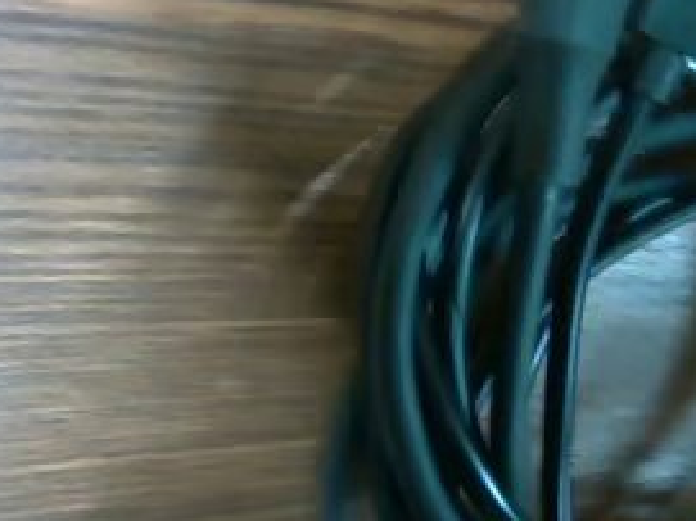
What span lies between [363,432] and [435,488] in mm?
12

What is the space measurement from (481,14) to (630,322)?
0.047 m

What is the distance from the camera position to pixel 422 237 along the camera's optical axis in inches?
3.50

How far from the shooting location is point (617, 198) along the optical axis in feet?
0.326

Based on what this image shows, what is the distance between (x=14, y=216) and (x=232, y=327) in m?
0.024

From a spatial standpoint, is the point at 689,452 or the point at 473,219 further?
the point at 689,452

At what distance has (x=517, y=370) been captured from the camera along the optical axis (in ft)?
0.305

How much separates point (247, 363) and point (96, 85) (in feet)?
0.108

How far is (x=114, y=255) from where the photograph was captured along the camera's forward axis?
0.091 meters

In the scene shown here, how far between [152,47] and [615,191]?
0.051 m

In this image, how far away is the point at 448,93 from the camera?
0.093m

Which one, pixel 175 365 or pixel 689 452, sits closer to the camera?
pixel 175 365

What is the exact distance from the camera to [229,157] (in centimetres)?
9.3

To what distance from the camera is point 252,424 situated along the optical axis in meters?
0.099

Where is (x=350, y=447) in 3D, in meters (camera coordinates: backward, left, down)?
(-0.102, 0.000, 0.023)

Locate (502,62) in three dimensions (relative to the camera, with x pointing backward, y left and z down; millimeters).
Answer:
(-91, -17, -21)

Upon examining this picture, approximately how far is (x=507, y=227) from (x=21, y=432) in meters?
0.056

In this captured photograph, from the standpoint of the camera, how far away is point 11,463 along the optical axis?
9.1 centimetres

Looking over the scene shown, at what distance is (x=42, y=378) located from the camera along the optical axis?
91mm

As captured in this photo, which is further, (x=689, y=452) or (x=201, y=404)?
(x=689, y=452)

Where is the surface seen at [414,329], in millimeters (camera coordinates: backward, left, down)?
(-90, -7, 8)
